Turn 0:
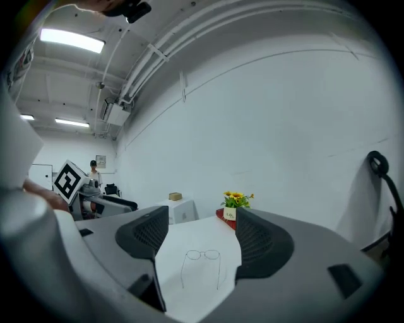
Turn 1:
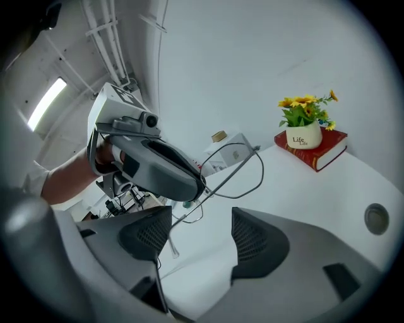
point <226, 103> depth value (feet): 2.3
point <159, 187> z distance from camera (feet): 0.3
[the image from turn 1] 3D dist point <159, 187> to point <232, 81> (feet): 2.5
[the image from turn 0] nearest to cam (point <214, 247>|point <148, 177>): point <214, 247>
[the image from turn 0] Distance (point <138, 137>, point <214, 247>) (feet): 8.1
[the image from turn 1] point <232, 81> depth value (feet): 1.7
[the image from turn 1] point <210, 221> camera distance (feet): 1.0
